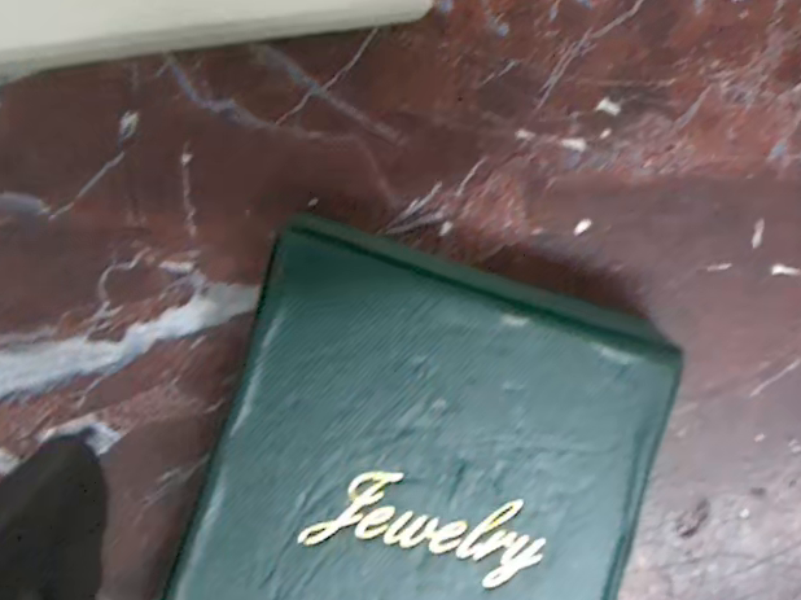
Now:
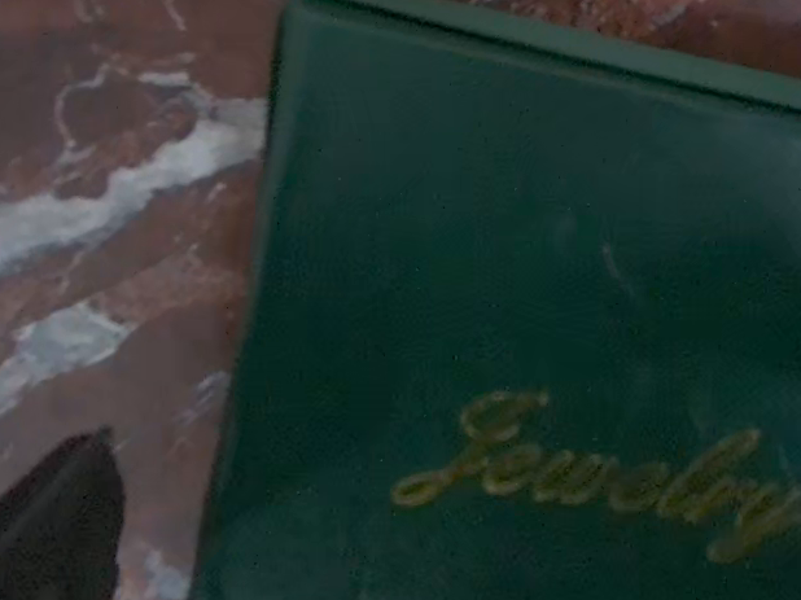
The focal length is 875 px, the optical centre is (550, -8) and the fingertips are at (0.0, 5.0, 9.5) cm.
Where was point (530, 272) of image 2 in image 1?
[400, 400]
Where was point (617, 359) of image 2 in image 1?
[443, 456]
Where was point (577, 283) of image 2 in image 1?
[425, 407]
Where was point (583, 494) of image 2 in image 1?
[415, 540]
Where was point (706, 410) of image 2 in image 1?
[492, 490]
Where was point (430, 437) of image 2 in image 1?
[329, 500]
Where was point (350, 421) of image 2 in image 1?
[280, 489]
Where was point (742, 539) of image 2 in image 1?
[505, 572]
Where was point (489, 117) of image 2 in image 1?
[388, 306]
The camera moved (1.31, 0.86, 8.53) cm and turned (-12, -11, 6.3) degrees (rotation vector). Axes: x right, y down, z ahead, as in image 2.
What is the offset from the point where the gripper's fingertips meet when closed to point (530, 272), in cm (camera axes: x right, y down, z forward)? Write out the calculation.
In image 1: (400, 400)
Lens distortion: small, but non-square pixels can throw off triangulation
Depth by eye ≈ 9.1 cm
Right of the camera ≈ -0.2 cm
Down from the camera ≈ 2.7 cm
From the fingertips = (right, down, depth) − fingertips = (-0.2, 2.7, 9.1) − (0.0, 5.0, 9.5) = (-0.2, -2.3, -0.4) cm
Between the fingers? no
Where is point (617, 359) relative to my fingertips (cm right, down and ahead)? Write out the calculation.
In image 1: (443, 456)
Lens distortion: small, but non-square pixels can throw off triangulation
Depth by eye ≈ 9.2 cm
Right of the camera ≈ 0.7 cm
Down from the camera ≈ 3.6 cm
From the fingertips = (right, down, depth) − fingertips = (0.7, 3.6, 9.2) − (0.0, 5.0, 9.5) = (0.7, -1.4, -0.3) cm
Between the fingers? maybe
